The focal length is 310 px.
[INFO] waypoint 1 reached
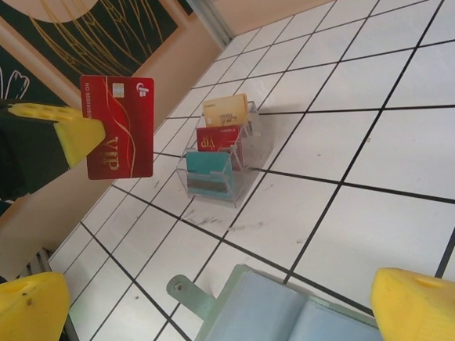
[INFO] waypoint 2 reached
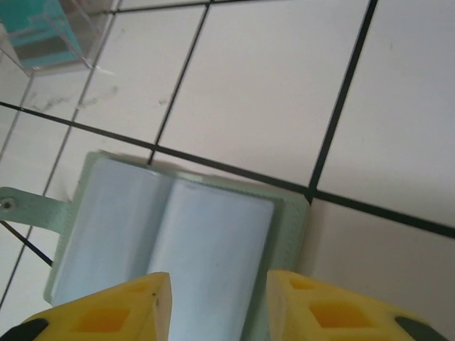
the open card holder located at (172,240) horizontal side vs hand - Left.
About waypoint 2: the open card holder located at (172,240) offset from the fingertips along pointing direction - 0.056 m.
